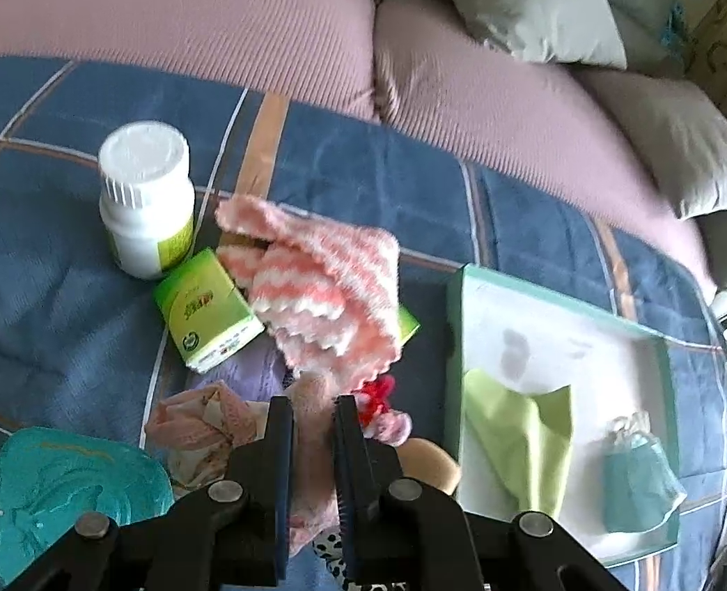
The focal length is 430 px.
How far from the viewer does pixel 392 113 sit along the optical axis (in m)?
0.491

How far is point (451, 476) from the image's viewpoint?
0.238m

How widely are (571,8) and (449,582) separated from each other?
903 millimetres

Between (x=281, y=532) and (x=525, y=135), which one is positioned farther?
(x=525, y=135)

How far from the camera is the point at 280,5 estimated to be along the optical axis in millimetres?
499

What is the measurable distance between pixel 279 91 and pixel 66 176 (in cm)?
24.9

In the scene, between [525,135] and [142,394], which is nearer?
[142,394]

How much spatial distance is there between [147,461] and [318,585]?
0.137 metres

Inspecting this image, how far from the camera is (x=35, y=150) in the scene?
257mm

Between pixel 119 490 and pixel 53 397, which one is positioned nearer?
pixel 119 490

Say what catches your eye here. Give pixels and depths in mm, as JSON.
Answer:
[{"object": "teal face mask", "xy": [643, 470], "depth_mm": 294}, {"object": "pink cloth", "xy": [310, 449], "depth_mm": 112}, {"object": "white bottle", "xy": [147, 199], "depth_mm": 195}]

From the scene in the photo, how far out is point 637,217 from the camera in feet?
1.882

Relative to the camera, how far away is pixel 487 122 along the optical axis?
516 mm

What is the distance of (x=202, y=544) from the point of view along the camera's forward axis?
0.197ft

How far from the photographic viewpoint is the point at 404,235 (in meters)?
0.355

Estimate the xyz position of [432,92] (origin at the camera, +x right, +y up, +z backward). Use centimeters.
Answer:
(9.7, 26.5, -51.3)

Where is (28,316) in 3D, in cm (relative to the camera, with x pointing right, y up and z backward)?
(-21.3, -1.3, -21.2)

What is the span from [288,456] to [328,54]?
518 millimetres
